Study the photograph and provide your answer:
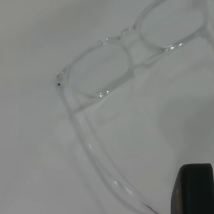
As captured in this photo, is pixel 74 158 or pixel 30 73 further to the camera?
pixel 30 73

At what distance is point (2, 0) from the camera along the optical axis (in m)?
0.521

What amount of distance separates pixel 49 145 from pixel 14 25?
0.616 ft

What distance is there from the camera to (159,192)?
291 millimetres

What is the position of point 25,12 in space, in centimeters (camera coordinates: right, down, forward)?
(-9.7, -11.4, 48.4)

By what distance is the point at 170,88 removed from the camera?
0.328 metres

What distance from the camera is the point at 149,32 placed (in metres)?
0.369

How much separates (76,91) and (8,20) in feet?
0.568

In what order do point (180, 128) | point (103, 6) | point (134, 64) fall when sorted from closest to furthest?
point (180, 128) < point (134, 64) < point (103, 6)

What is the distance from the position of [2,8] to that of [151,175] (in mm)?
323

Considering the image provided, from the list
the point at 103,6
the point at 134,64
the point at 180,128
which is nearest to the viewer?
the point at 180,128

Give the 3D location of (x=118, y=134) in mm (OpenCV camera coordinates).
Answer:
(10, 23, 332)

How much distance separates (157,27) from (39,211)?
0.640 feet

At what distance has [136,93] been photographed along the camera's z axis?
0.343 m

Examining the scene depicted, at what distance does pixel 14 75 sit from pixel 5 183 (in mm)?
126

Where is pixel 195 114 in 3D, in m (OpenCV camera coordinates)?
(0.068, 0.006, 0.305)

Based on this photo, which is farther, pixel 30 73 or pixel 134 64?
pixel 30 73

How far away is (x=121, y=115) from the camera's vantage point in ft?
1.116

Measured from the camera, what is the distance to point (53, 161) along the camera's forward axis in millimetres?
354

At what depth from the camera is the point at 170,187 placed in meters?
0.288

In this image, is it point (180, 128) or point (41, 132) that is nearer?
point (180, 128)

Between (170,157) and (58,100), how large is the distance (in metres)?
0.138

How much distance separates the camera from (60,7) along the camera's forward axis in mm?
453
